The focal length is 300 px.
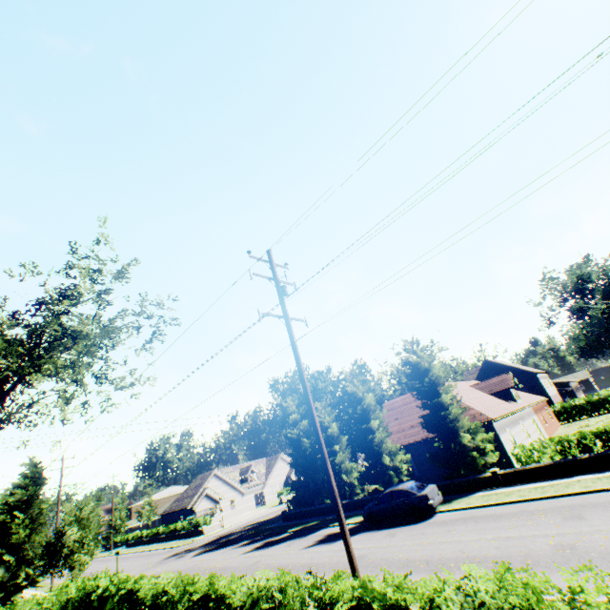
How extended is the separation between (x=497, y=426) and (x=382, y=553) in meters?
14.2

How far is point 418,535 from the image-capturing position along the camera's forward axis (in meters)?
14.1

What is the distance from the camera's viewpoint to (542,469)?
1664cm

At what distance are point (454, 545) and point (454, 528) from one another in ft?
7.11

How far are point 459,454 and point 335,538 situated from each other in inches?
401

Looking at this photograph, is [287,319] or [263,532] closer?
[287,319]

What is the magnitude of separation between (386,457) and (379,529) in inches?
279

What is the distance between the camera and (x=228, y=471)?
5791 centimetres

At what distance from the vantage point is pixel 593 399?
38.2 meters

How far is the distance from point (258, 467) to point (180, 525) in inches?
803

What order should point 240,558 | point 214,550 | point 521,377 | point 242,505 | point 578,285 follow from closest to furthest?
point 240,558 → point 214,550 → point 521,377 → point 242,505 → point 578,285

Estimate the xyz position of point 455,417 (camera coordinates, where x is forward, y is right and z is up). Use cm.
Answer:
(2122, 1044, -786)

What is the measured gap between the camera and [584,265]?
64750 mm

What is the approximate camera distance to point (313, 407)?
9.60m

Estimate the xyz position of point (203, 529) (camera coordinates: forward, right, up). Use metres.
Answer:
(37.97, -12.64, -27.94)

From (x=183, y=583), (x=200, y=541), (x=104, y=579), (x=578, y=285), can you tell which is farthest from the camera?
(x=578, y=285)

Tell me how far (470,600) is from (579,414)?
48028 millimetres

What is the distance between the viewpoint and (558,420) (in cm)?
4019

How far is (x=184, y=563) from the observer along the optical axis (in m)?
24.0

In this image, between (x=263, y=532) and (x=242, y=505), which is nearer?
(x=263, y=532)

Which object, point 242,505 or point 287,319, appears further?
point 242,505

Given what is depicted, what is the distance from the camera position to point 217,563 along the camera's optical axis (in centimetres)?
2066

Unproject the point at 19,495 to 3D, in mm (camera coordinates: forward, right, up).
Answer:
(29000, -27142, -18080)
